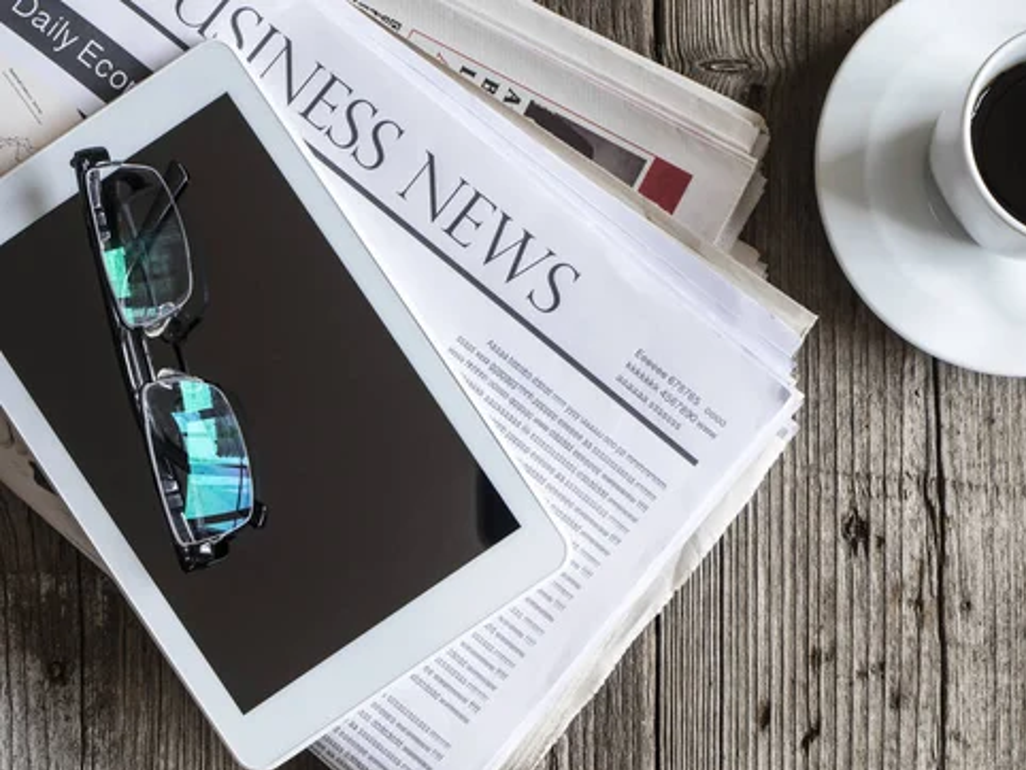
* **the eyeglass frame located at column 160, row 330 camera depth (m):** 0.580
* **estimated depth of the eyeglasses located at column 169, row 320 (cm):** 58.0
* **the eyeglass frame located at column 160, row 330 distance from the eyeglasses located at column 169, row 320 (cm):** 0.4
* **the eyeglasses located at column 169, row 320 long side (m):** 0.138
